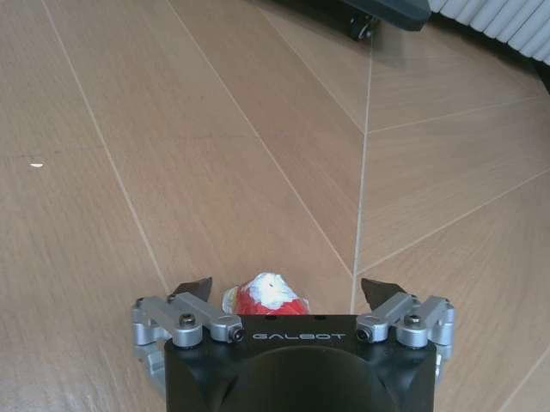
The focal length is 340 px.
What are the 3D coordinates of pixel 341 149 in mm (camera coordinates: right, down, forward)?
(79, -67, 377)

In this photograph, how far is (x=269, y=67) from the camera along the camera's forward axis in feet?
1.378

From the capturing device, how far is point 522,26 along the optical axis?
26.51 inches

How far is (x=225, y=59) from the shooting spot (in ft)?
1.309

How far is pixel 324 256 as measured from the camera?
289mm

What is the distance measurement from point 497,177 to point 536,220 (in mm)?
72

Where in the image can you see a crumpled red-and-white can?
(268, 294)

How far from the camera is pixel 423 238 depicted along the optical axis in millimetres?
340

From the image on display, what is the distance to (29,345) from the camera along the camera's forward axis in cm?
18.9

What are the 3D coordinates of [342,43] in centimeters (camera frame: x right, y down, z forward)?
(11.2, -26.1, 52.5)

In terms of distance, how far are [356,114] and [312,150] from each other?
108 mm

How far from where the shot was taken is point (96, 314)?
208 millimetres

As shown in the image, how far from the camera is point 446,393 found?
254 millimetres

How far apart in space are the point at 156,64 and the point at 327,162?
0.685 feet

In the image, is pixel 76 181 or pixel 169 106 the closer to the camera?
pixel 76 181

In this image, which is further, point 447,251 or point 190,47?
point 190,47

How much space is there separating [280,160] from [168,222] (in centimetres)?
13.1

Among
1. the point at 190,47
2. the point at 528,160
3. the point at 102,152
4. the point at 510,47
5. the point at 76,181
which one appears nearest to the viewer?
the point at 76,181

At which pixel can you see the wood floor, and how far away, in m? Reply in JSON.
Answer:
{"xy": [216, 154], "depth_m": 0.312}
